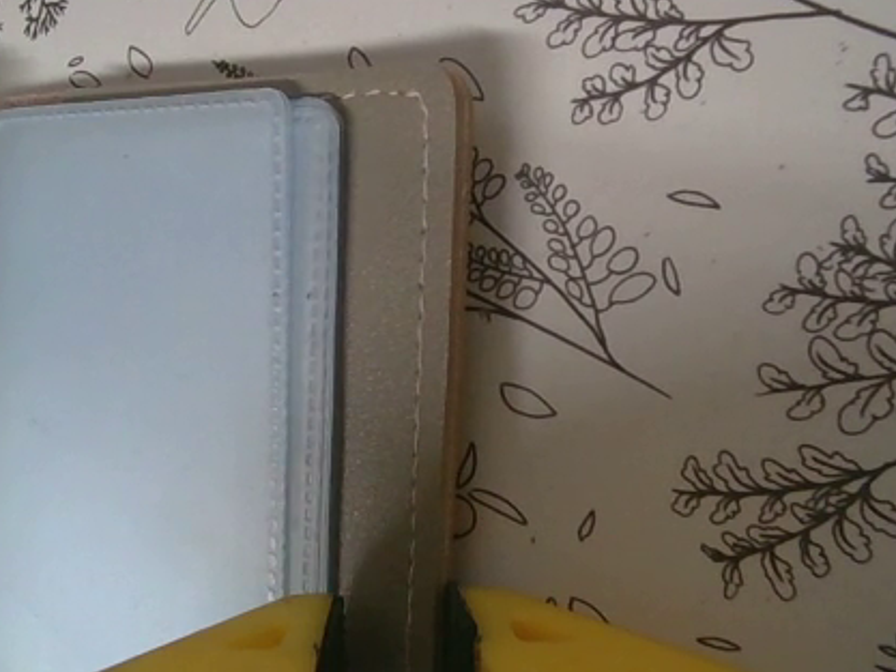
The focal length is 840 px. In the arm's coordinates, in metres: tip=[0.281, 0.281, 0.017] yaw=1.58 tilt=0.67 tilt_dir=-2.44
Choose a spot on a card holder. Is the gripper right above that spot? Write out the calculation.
Card holder: pixel (149, 241)
Going straight down, the gripper lands at: (397, 630)
Error right in the picture ≈ -0.028 m
Error up in the picture ≈ 0.044 m
Picture right, in the arm's axes = (cos(yaw), sin(yaw)) = (cos(1.58), sin(1.58)) = (-0.009, 1.000)
Picture up, in the arm's axes = (-sin(yaw), cos(yaw)) = (-1.000, -0.009)
Move = error right × picture right + error up × picture up = -0.028 × (-0.009, 1.000) + 0.044 × (-1.000, -0.009) = (-0.044, -0.028) m
New position = tip + move = (0.281, 0.281) + (-0.044, -0.028) = (0.237, 0.253) m
Distance to move = √((-0.044)² + (-0.028)²) = 0.052 m
Lined up (within 0.02 m)? 0.052 ≥ 0.02, so no
